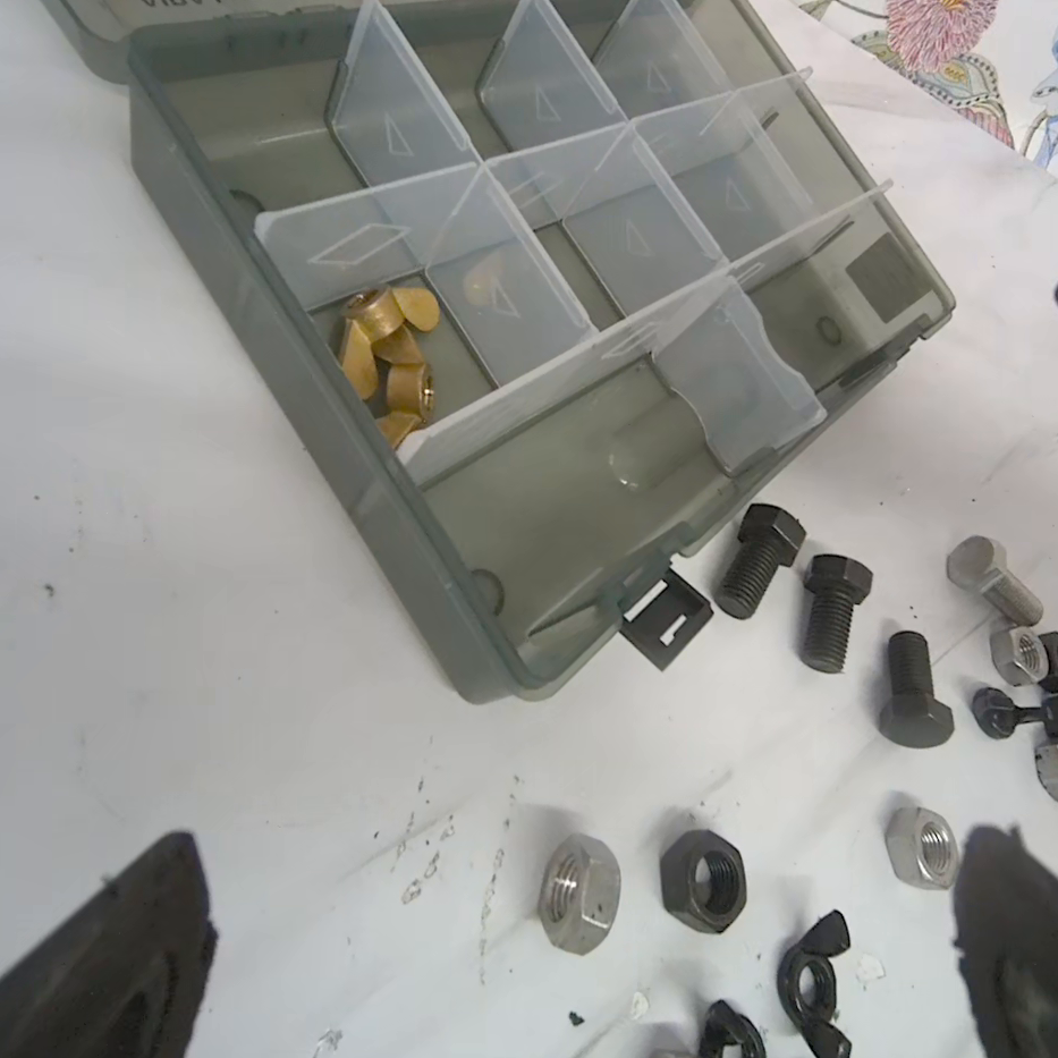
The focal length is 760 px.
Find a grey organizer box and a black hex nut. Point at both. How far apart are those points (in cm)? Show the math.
Grey organizer box: at (563, 145), depth ≈ 25.8 cm
Black hex nut: at (705, 906), depth ≈ 23.7 cm
Offset across the image ≈ 23.2 cm
Depth offset = 25.8 - 23.7 = 2.1 cm
Total distance = √(offset across the image² + depth offset²) = √(23.2² + 2.1²) = 23.3 cm
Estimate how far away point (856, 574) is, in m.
0.302
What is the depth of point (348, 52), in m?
0.255
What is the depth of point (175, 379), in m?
0.223
